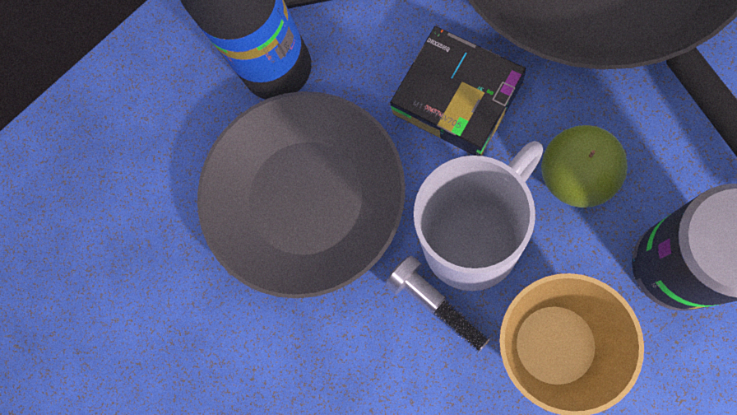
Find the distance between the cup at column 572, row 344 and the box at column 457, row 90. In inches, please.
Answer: 8.1 in
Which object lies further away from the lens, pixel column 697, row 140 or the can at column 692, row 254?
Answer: Pixel column 697, row 140
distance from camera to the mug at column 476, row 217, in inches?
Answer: 21.0 in
